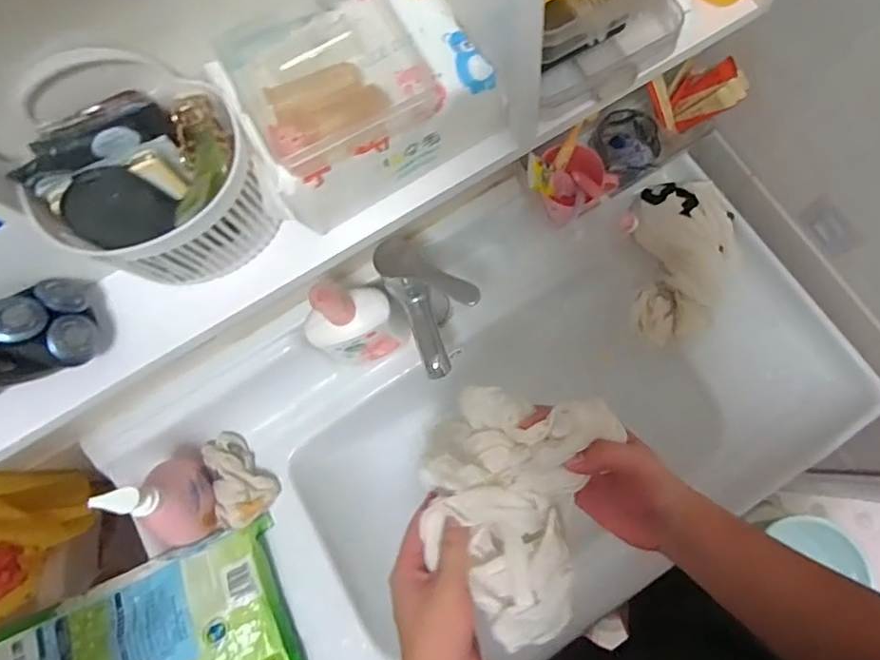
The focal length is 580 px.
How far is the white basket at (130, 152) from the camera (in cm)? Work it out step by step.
Edge pixels: (9, 175), (263, 175)
Physical size ≈ 15.4 cm
Size in the image = 263 - 9 = 254 px
Distance = focal length × physical size / size in the image = 580 × 15.4 / 254 = 35.2 cm
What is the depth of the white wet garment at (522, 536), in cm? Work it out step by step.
Edge pixels: (509, 395), (509, 653)
Physical size ≈ 21.1 cm
Size in the image = 653 - 395 = 258 px
Distance = focal length × physical size / size in the image = 580 × 21.1 / 258 = 47.4 cm
